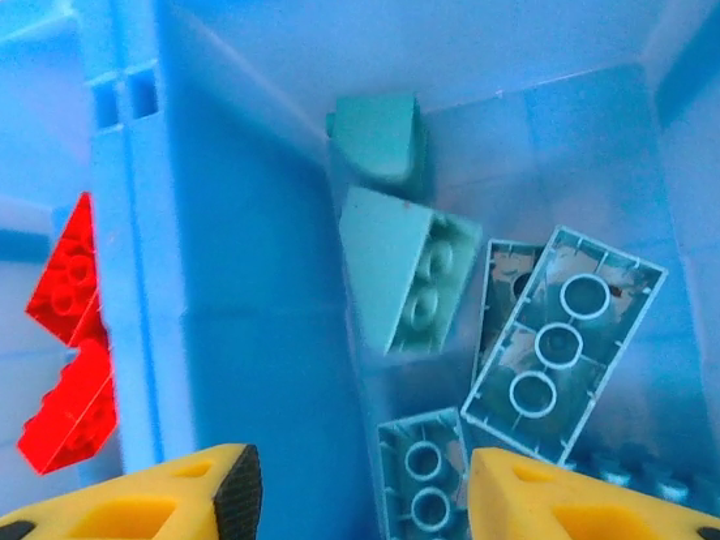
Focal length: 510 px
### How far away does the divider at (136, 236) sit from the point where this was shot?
117 mm.

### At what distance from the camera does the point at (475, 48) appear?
168 mm.

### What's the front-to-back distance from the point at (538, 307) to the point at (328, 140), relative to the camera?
59 mm.

